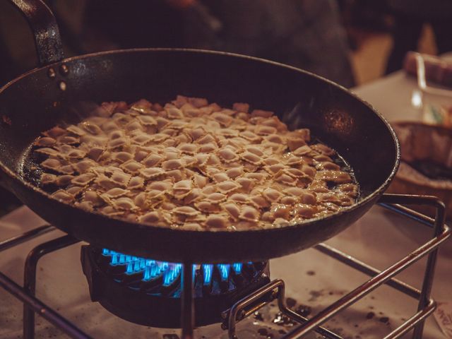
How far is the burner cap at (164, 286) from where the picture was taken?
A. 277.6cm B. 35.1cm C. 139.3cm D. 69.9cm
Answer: D
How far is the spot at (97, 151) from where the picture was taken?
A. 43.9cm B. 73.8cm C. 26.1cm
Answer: B
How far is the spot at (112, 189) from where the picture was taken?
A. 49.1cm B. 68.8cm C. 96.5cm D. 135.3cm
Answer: B
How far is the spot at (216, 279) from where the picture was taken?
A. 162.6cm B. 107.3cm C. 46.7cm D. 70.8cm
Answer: D
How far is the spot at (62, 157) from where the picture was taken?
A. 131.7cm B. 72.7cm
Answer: B
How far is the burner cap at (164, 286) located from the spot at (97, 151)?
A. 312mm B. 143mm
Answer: B
